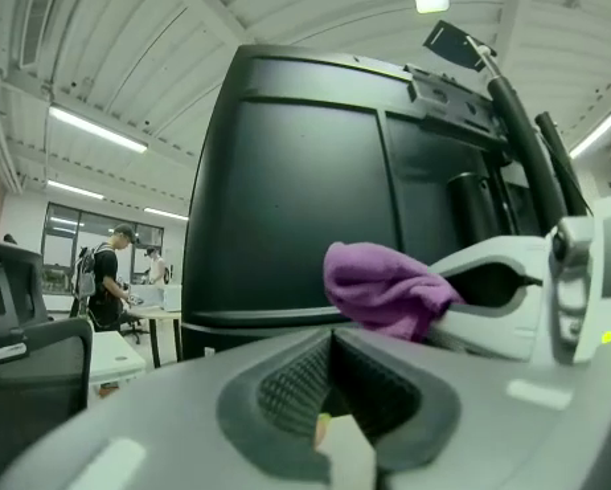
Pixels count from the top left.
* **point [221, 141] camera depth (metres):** 0.27
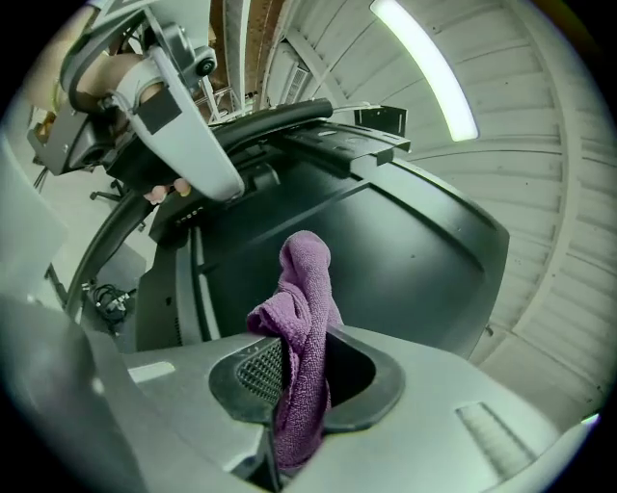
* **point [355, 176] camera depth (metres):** 0.27
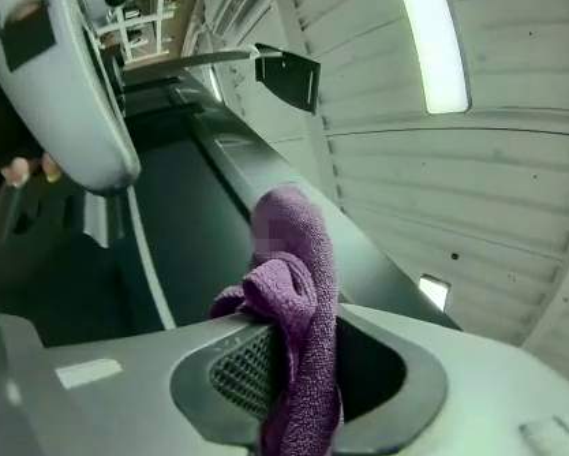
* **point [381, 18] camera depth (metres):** 0.81
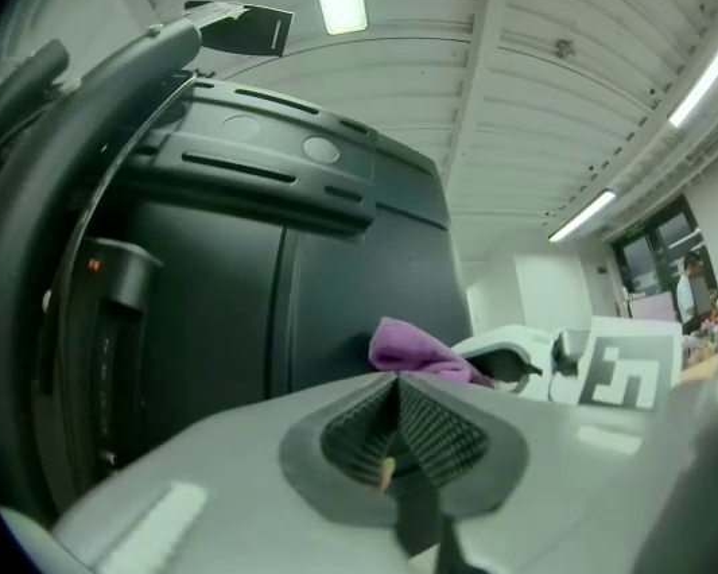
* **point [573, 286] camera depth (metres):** 2.27
